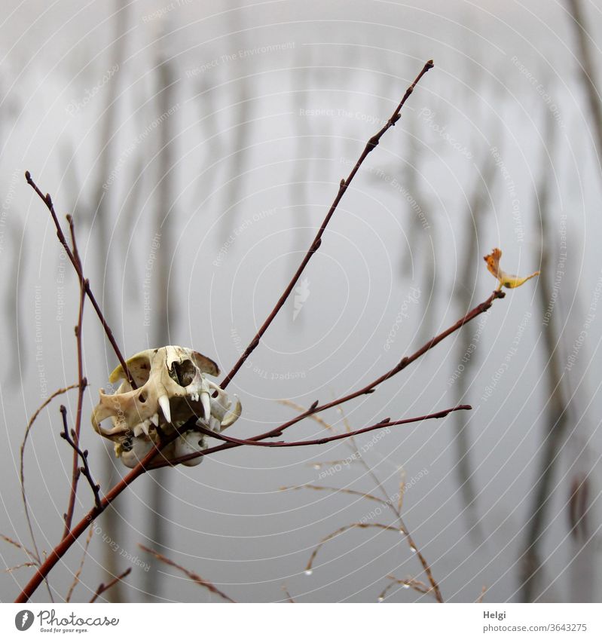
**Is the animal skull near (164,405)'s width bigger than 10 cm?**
no

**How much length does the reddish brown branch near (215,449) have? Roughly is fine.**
26 cm

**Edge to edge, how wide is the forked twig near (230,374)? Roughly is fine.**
26 cm

